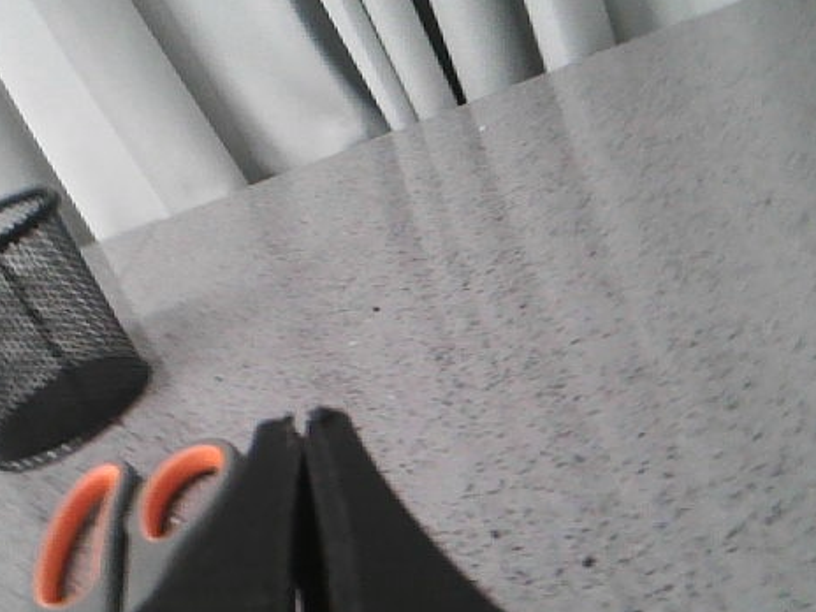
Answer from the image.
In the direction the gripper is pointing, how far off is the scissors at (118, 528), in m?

about 0.139 m

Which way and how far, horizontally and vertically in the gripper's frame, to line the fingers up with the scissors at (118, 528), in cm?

6.1 cm to the left, 11.8 cm down

